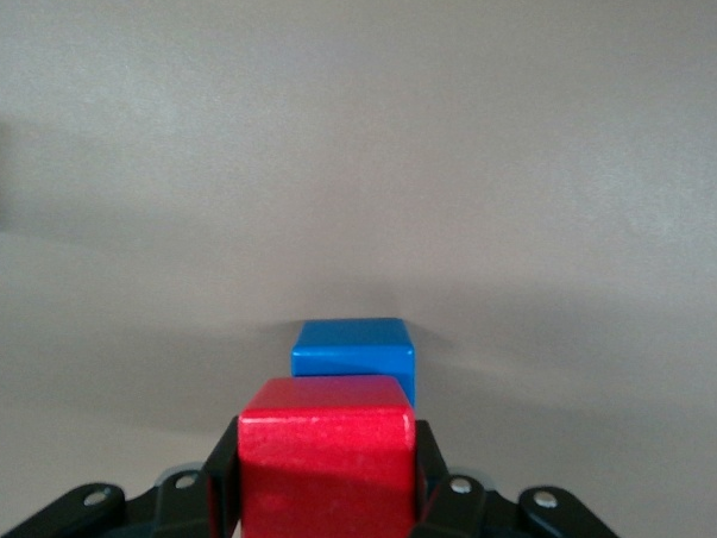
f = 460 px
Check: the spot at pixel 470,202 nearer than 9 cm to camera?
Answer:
no
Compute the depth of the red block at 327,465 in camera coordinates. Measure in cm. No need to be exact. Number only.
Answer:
14
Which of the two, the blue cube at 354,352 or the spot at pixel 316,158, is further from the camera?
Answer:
spot at pixel 316,158
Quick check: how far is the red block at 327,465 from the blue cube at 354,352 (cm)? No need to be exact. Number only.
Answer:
5
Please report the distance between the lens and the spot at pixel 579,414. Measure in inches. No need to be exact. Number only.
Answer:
9
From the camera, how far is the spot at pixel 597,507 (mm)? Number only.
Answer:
243
